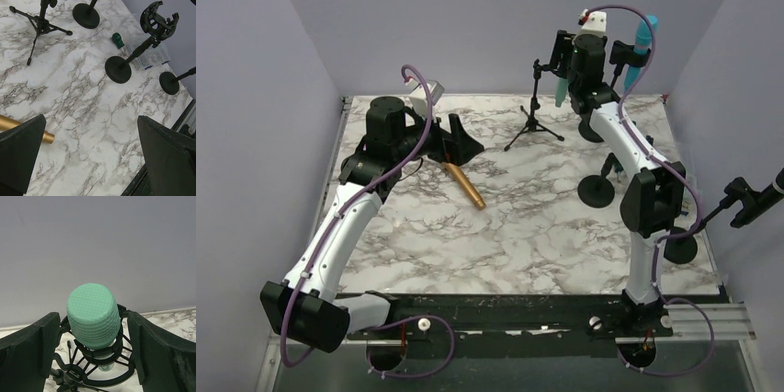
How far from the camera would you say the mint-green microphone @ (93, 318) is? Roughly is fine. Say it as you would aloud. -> eleven centimetres
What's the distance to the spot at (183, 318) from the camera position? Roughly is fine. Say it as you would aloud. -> forty-six centimetres
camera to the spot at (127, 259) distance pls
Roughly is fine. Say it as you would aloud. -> thirty-two centimetres
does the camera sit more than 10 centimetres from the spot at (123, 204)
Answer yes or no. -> yes
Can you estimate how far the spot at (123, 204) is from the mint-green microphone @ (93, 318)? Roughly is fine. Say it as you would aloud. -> twenty centimetres
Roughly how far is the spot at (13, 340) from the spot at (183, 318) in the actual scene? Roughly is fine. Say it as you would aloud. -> forty-eight centimetres
